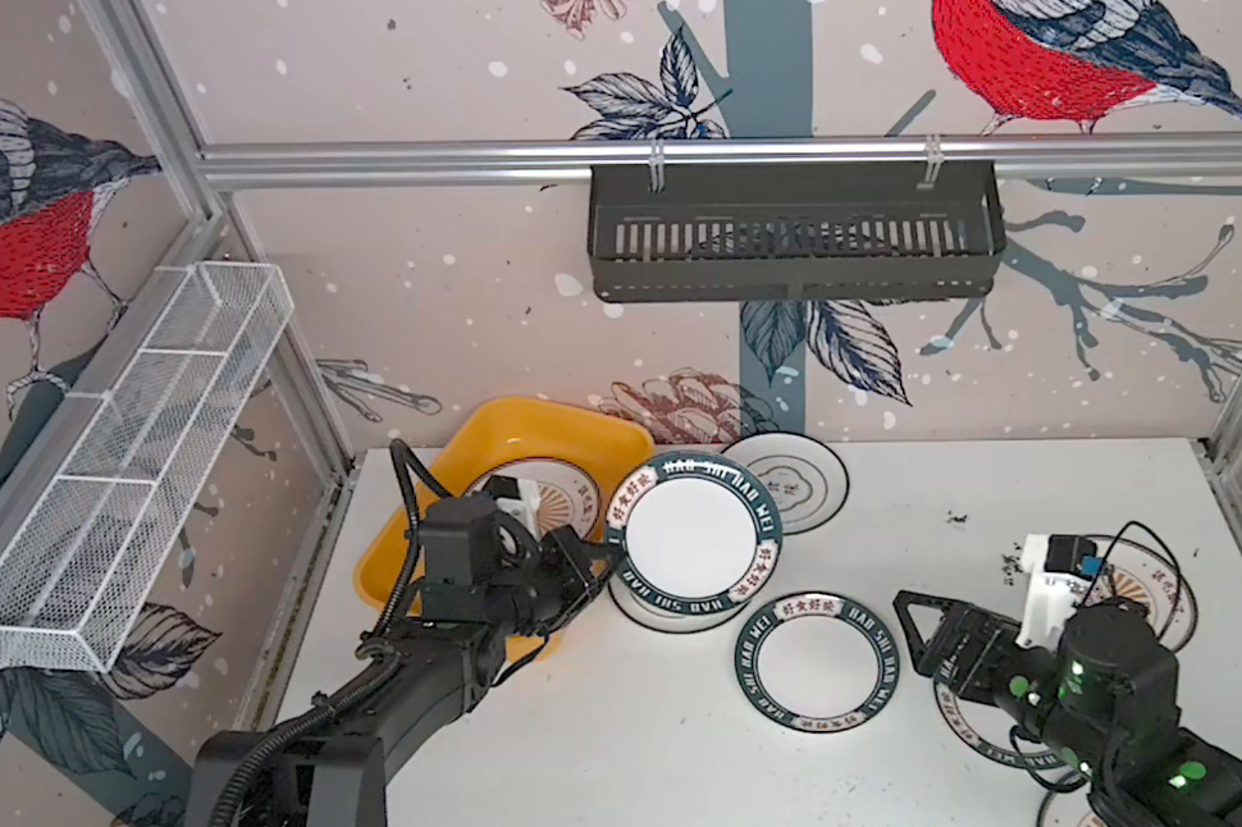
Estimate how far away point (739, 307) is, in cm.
111.7
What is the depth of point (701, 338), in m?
1.14
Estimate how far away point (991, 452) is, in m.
1.21
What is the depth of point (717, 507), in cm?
95.6
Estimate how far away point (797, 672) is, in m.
1.02
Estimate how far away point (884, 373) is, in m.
1.19
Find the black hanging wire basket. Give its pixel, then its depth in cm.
(936, 231), 95.7 cm
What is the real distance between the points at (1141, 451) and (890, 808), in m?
0.61
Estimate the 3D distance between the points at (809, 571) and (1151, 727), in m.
0.55
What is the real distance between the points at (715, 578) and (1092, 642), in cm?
40.9
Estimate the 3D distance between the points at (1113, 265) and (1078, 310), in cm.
6.6
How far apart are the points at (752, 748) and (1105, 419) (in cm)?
65.8
